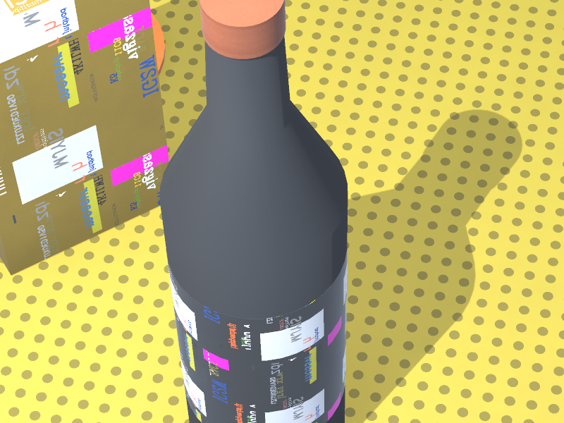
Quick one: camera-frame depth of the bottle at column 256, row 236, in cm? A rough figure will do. ~67 cm.
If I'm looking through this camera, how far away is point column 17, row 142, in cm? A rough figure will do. ~83 cm.
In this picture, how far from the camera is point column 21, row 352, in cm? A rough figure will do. ~88 cm.
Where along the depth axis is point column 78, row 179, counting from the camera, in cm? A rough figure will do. ~87 cm.
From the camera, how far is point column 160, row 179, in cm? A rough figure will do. ~91 cm.
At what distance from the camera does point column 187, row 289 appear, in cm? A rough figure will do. ~71 cm.
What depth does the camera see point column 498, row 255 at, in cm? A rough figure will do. ~90 cm.
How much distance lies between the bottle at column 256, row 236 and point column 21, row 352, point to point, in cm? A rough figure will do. ~25 cm.
